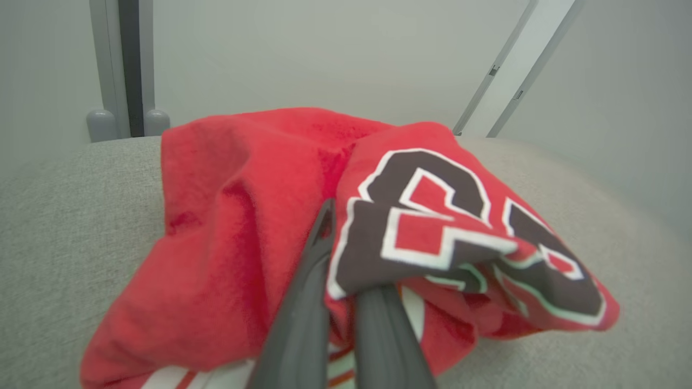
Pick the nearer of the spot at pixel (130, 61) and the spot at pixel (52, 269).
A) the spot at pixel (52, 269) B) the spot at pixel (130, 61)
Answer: A
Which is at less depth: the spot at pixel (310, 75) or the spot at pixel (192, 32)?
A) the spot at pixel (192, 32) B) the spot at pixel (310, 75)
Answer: A
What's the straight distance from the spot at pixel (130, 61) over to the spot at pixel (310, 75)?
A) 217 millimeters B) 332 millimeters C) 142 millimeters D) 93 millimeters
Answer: B
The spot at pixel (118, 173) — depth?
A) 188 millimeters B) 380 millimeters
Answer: A
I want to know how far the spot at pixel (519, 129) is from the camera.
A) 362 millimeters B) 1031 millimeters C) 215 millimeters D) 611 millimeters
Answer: B
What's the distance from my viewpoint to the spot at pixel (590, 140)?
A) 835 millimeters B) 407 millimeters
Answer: A
